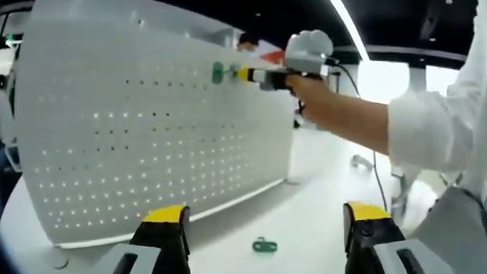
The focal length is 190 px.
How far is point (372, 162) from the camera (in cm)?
83.6
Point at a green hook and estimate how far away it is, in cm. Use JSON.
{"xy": [218, 71], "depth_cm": 36.1}
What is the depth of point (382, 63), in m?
4.320
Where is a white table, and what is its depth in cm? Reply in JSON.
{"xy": [312, 194], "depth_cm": 51.4}
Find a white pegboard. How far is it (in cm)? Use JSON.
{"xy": [148, 134], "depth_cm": 26.4}
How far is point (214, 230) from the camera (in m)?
0.321
